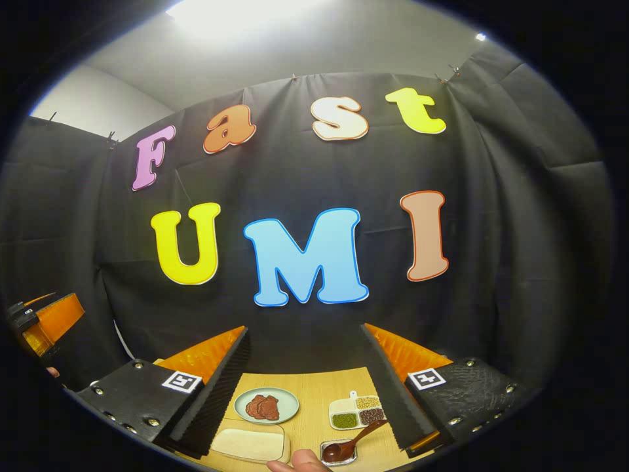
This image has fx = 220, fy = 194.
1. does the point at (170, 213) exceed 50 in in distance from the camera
no
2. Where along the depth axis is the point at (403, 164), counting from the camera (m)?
0.581 m
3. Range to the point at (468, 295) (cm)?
53.8 cm
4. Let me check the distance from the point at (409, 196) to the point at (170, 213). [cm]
80.4 cm
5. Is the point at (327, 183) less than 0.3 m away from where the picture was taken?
no
